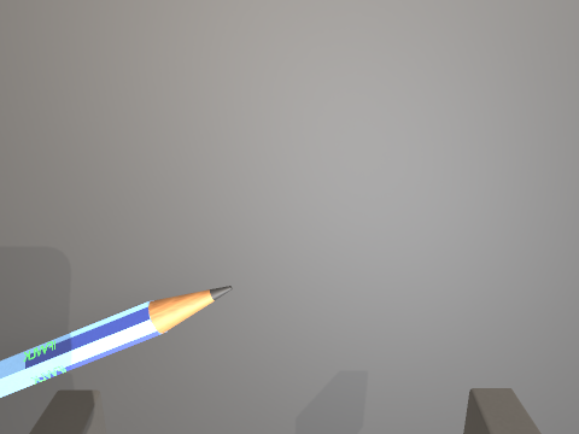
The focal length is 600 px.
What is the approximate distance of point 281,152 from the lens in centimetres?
14.7

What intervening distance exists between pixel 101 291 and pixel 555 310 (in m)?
0.128

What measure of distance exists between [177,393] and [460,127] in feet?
0.362

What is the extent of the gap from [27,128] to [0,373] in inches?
2.66

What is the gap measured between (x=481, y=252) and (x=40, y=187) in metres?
0.116

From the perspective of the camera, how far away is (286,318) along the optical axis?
168 mm

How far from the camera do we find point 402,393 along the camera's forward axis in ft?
0.596

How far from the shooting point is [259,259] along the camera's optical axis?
160 mm

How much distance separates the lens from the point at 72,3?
0.131m

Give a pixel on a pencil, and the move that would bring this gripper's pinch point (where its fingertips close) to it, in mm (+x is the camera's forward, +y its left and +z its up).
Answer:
(57, 356), offset (32, 60, 8)

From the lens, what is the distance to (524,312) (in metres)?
0.171

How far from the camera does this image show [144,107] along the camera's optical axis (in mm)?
141

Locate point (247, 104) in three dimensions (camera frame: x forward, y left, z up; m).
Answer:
(0.142, 0.010, 0.027)

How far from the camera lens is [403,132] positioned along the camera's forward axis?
0.480ft

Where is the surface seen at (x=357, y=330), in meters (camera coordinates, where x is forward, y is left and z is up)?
(0.171, -0.020, -0.033)
